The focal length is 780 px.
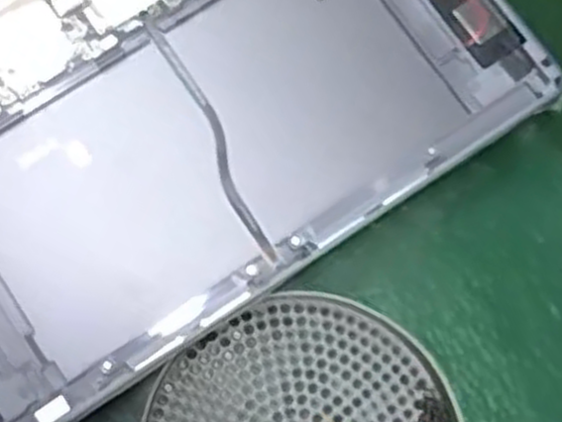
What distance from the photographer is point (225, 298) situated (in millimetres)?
277

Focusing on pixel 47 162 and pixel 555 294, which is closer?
pixel 47 162

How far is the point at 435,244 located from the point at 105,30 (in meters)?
0.153

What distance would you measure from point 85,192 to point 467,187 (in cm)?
15.0

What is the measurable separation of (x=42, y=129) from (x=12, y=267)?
0.053 meters

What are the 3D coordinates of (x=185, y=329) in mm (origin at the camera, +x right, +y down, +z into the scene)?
(-34, 42, 274)

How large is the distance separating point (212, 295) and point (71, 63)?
0.103 meters

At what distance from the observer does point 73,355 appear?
270 mm

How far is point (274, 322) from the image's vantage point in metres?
0.297

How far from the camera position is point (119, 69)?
0.963 ft

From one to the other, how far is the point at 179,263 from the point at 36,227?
55 millimetres

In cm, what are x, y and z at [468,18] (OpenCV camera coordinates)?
(7.0, -7.3, 31.2)

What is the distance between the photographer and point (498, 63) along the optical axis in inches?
12.21

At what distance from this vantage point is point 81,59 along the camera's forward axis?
292 mm

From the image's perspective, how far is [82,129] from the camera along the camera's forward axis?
288 mm

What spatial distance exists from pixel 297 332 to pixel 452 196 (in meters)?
0.083

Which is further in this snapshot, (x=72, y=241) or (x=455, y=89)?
(x=455, y=89)

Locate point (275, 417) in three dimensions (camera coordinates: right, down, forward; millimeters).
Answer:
(-3, 76, 290)

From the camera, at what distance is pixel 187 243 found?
0.283 meters

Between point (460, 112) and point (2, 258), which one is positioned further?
point (460, 112)

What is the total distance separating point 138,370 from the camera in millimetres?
270
